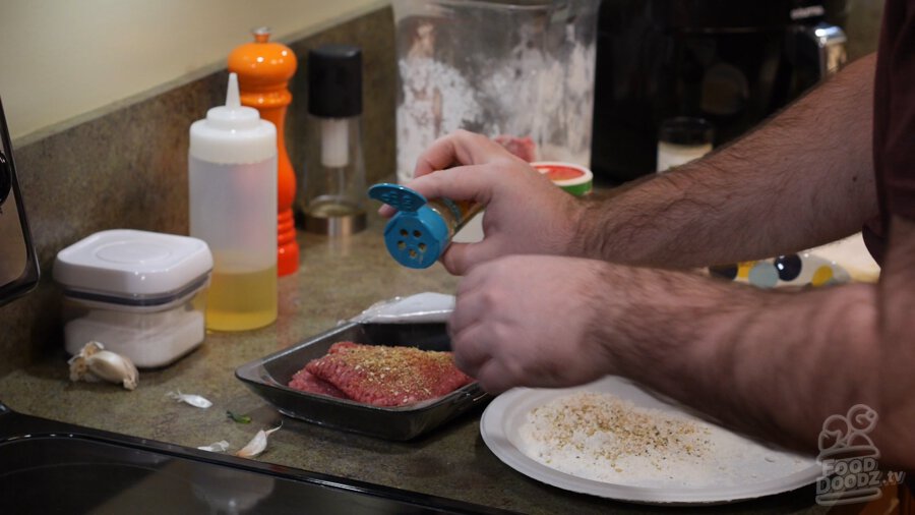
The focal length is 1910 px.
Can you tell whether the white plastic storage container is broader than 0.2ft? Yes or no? yes
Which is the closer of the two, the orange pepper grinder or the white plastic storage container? the white plastic storage container
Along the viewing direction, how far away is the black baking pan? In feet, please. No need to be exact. about 5ft
